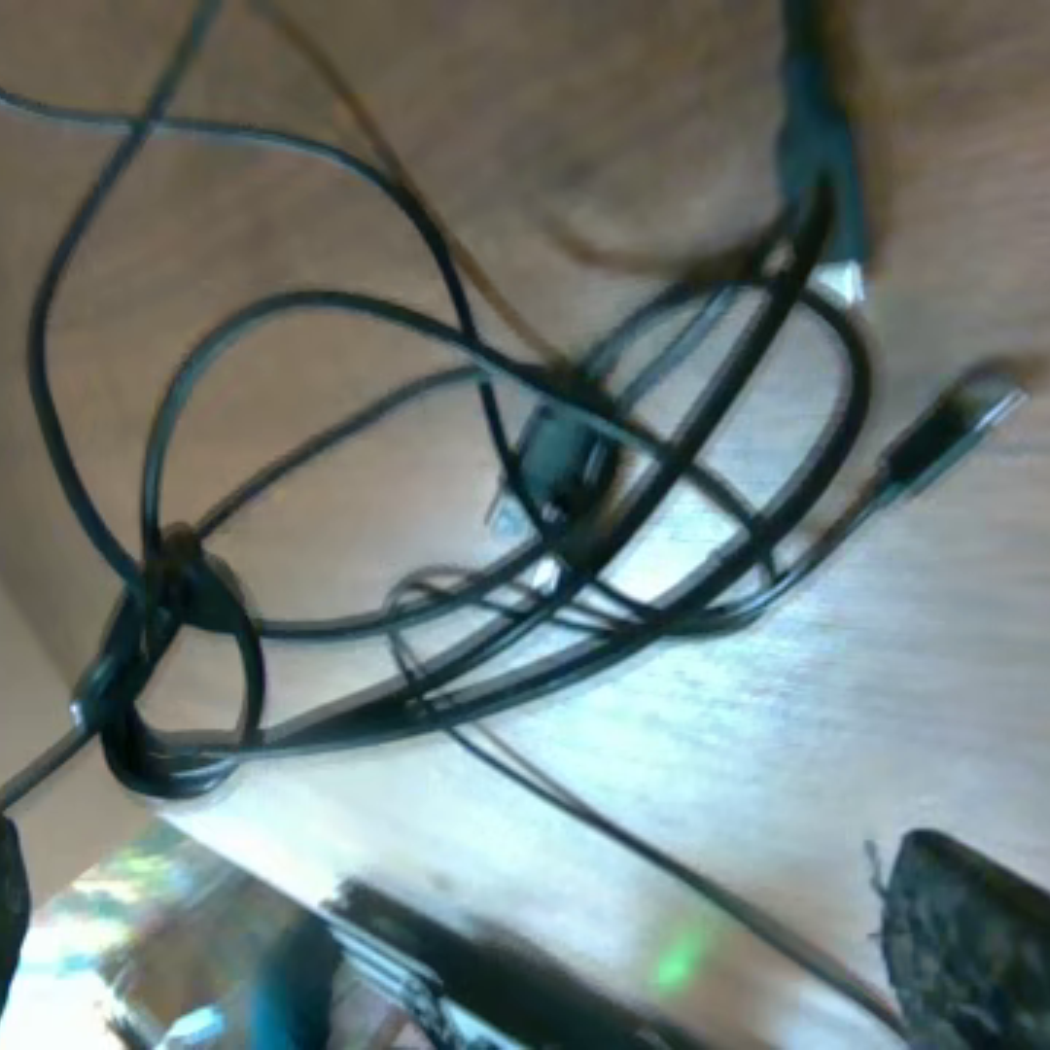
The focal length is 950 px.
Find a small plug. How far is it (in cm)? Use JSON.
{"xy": [987, 395], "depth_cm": 15.7}
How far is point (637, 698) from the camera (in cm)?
26.4
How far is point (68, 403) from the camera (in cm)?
45.1
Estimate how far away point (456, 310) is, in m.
0.23
